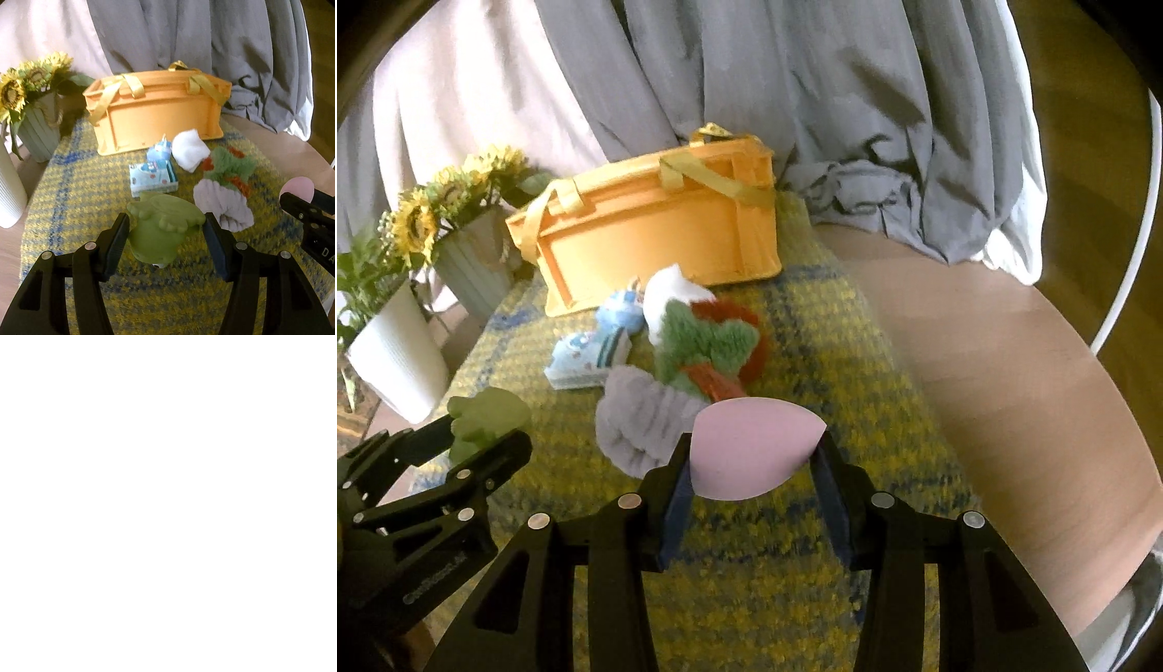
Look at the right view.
(1) Give me the depth of the pink sponge at 755,447. [centimeters]
Solution: Maybe 9.7 centimetres.
(2) What distance separates the surface at 824,118 from the camera (centimeters)?
Solution: I'd estimate 38.8 centimetres.
(3) What depth would a depth sensor at the camera report for the surface at 687,190 (centimeters)?
Solution: Approximately 25.9 centimetres.
(4) Could you work out the distance between the surface at 954,199 and the pink sponge at 755,447 (centimeters)?
Solution: I get 43.2 centimetres.
